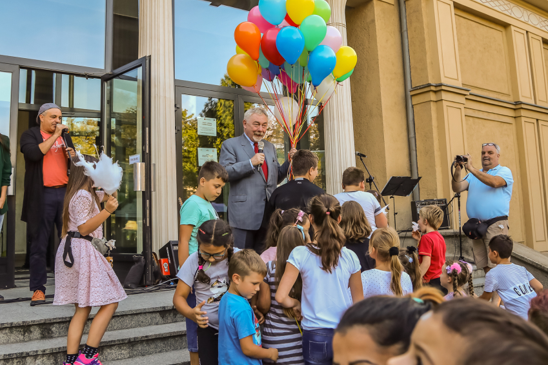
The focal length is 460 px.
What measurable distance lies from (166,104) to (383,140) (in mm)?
4147

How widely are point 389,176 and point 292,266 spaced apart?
6184 millimetres

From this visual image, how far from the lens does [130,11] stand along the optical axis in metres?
7.37

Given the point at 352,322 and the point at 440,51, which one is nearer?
the point at 352,322

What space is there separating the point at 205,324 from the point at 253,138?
230 centimetres

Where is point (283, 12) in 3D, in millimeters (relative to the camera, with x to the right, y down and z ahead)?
(117, -1987, 5435)

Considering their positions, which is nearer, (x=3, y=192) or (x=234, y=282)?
(x=234, y=282)

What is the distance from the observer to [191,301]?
10.8ft

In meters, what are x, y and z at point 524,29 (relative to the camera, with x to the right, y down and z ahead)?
(5.92, -3.62, 10.74)

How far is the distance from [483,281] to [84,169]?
19.2 ft

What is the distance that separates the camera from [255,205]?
4498mm

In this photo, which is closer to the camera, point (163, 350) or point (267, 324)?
point (267, 324)

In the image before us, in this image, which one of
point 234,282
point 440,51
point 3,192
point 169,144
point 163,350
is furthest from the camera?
point 440,51

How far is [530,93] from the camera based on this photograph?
10.6m

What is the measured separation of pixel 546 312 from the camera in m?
1.79

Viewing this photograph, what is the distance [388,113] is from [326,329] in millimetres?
6758

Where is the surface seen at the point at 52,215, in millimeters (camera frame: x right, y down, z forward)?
(-2172, 329, 4595)

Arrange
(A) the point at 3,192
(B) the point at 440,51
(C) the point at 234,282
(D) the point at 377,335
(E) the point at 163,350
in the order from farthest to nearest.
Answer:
(B) the point at 440,51
(A) the point at 3,192
(E) the point at 163,350
(C) the point at 234,282
(D) the point at 377,335

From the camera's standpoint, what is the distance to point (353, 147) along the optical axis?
8145 mm

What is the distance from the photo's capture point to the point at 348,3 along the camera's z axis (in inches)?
352

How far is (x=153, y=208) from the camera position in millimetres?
6207

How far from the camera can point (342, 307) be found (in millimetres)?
2694

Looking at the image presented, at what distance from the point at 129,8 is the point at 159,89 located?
6.13 feet
